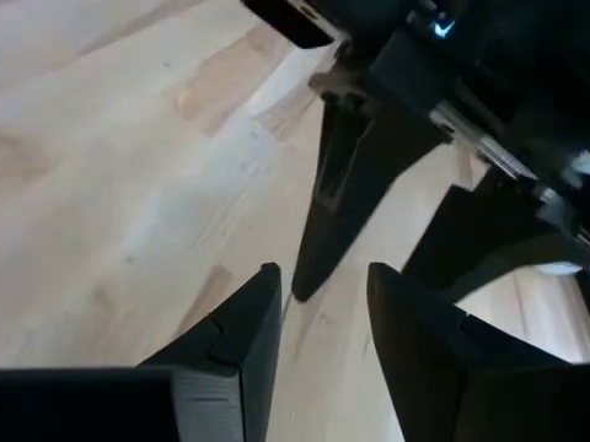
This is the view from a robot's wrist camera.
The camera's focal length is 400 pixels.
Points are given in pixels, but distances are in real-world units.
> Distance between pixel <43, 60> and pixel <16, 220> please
105 mm
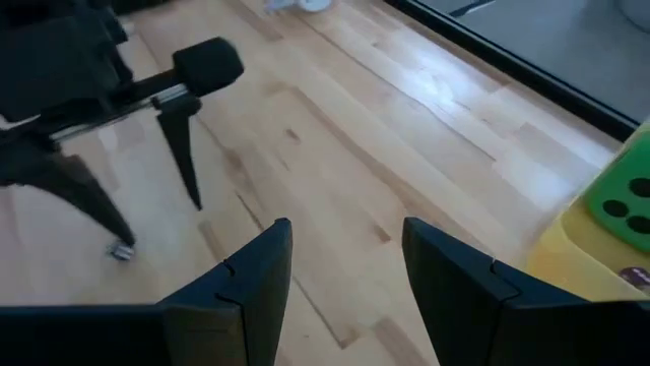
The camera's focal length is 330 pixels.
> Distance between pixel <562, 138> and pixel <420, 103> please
152 mm
